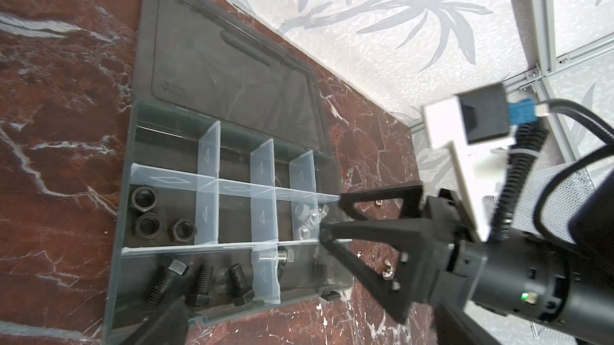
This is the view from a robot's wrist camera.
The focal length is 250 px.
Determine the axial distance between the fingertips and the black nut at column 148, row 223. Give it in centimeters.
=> Still 13.6 cm.
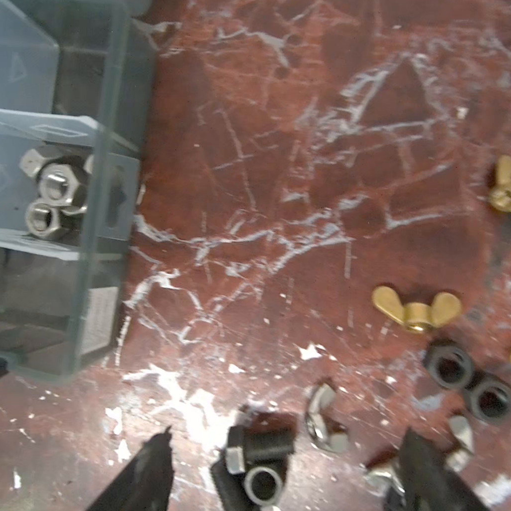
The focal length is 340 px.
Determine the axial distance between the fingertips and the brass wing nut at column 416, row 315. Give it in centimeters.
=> Still 9.4 cm.
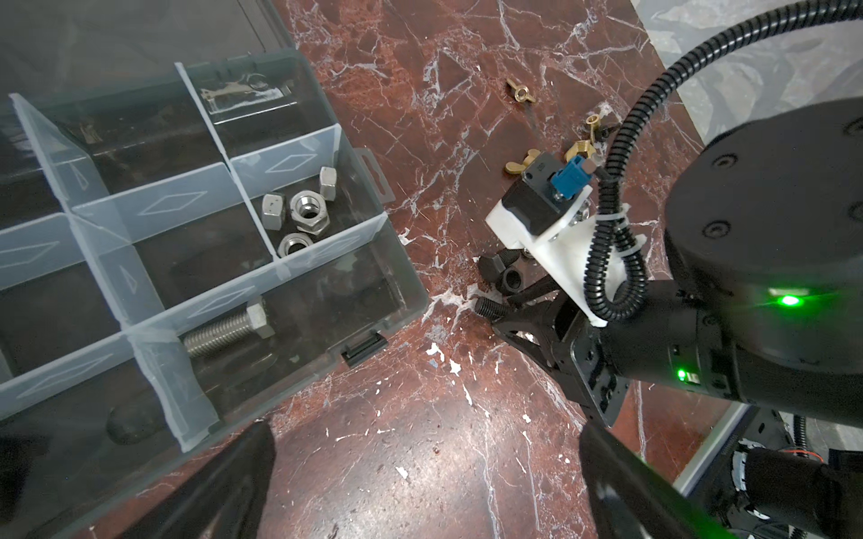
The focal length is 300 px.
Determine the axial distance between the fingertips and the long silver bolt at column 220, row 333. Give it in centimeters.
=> Still 9.4 cm.
